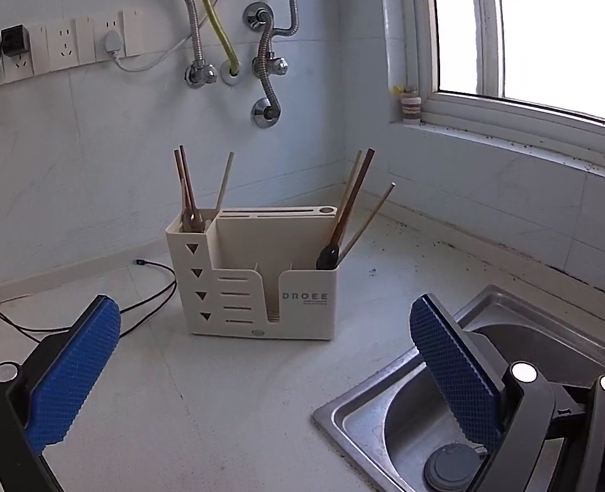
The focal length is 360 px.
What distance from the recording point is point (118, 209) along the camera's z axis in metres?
0.626

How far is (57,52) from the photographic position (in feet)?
1.426

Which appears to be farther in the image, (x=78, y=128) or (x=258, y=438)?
(x=78, y=128)

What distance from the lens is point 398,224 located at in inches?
30.97

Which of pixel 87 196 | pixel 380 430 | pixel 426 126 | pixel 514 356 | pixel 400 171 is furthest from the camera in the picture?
pixel 400 171

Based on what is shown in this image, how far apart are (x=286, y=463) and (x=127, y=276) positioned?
0.477 meters

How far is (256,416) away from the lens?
14.91 inches

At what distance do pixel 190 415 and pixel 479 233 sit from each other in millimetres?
581

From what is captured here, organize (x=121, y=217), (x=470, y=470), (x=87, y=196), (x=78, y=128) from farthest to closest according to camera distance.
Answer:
(x=121, y=217) → (x=87, y=196) → (x=78, y=128) → (x=470, y=470)

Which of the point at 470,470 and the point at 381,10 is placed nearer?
the point at 470,470

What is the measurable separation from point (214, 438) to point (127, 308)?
29.8 cm

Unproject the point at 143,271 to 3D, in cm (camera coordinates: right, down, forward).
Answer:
(-30.6, 5.6, 65.2)

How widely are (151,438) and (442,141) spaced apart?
2.222 ft

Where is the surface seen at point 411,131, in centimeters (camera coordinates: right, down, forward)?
(23.1, -22.9, 69.7)

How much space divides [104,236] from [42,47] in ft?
1.239

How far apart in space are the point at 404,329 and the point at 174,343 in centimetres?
32.8

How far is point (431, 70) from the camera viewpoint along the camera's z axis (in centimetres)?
67.1

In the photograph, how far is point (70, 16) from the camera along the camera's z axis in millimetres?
423

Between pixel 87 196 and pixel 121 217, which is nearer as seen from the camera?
pixel 87 196

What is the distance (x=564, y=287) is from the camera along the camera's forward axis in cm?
49.8

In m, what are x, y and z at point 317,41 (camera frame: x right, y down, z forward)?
(0.042, -0.456, 0.722)

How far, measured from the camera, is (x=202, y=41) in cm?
58.0

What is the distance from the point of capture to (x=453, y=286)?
575mm
